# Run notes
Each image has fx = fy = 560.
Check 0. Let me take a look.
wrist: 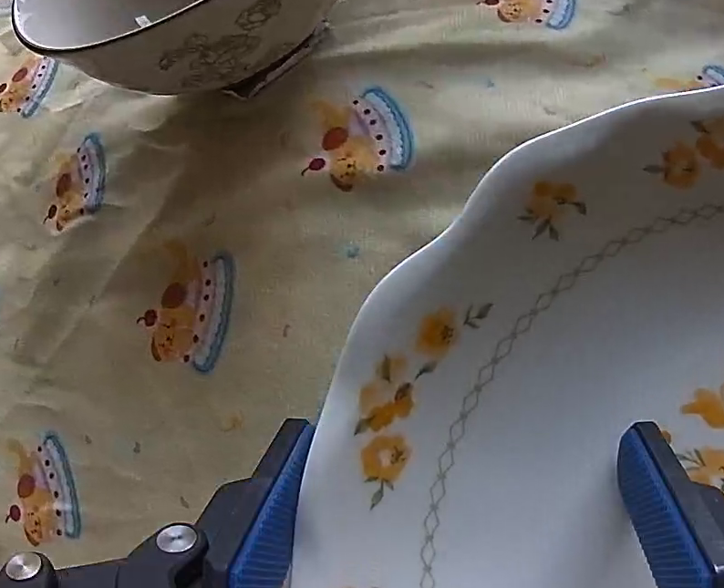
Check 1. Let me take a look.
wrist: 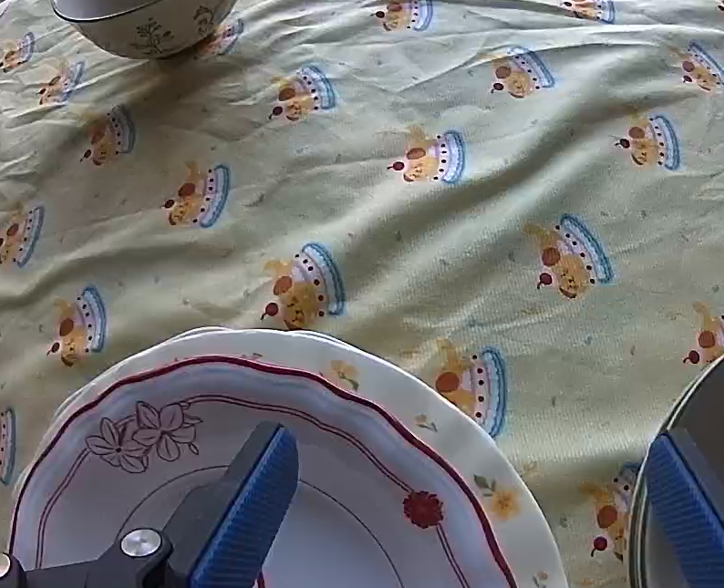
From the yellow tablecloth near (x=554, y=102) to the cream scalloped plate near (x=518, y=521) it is 21.0 centimeters.
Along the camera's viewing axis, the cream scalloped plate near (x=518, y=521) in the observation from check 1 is 16.2 centimeters out.
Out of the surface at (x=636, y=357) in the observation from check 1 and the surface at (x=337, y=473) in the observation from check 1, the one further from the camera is the surface at (x=636, y=357) in the observation from check 1.
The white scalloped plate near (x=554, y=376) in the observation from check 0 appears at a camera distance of 12.0 centimeters.
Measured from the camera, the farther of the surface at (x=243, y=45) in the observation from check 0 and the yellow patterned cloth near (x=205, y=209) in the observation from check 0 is the yellow patterned cloth near (x=205, y=209) in the observation from check 0.
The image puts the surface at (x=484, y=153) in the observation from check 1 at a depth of 26.3 centimeters.
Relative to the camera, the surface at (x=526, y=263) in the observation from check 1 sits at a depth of 23.9 centimeters.
